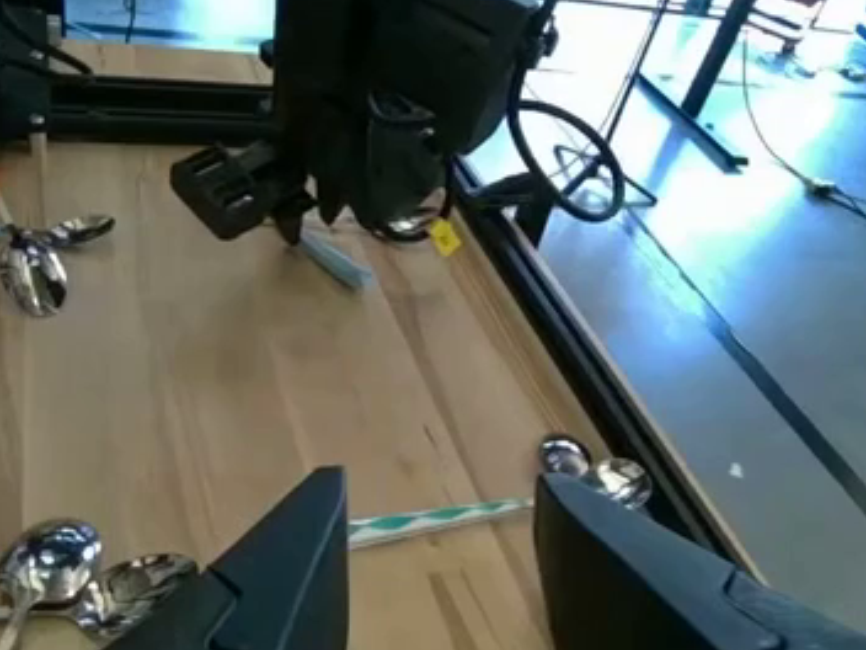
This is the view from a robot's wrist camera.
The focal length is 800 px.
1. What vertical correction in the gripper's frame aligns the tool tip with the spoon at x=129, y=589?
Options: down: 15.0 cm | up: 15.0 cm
down: 15.0 cm
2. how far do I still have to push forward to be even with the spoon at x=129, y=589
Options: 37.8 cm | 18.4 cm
18.4 cm
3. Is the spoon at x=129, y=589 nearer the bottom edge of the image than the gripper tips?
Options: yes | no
yes
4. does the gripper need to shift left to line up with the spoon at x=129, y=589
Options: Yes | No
Yes
